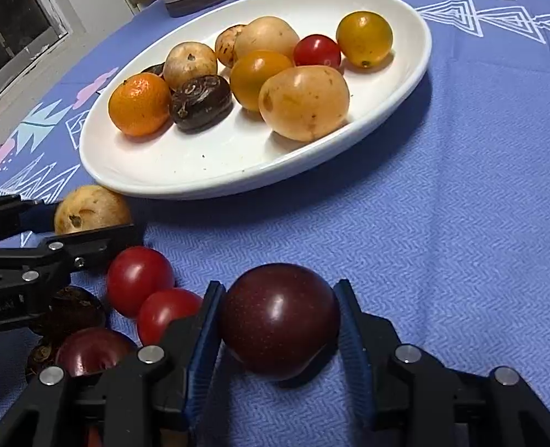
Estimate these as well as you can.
The spot at pixel (492, 280) or the spot at pixel (127, 161), which one's closer?
The closer one is the spot at pixel (492, 280).

Which has the larger depth value, the spot at pixel (282, 342) or the spot at pixel (173, 290)?
The spot at pixel (173, 290) is further.

Estimate depth: the spot at pixel (389, 360). [cm]
That's 8 centimetres.

